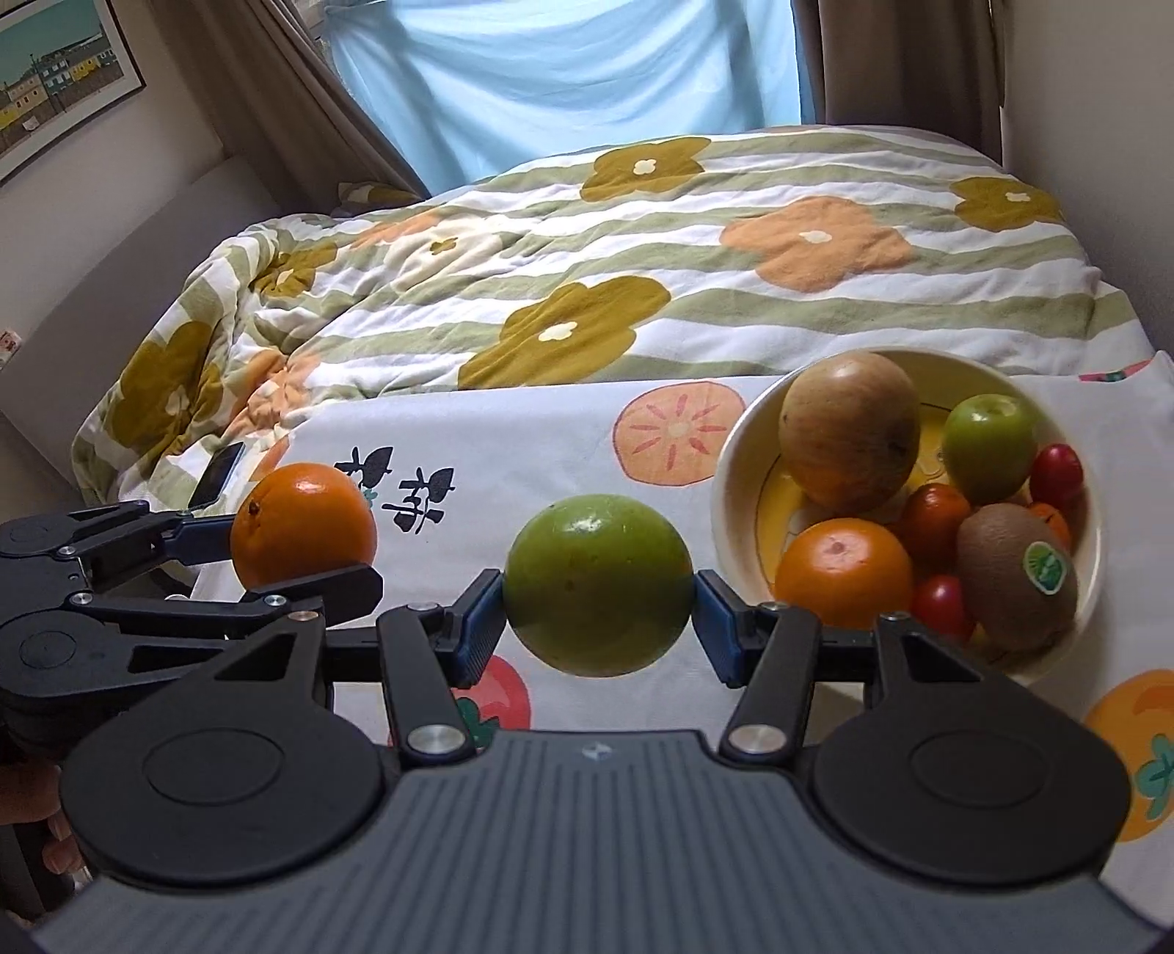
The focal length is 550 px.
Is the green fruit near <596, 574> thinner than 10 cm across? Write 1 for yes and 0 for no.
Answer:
1
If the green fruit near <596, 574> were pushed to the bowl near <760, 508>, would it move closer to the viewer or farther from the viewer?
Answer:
Farther
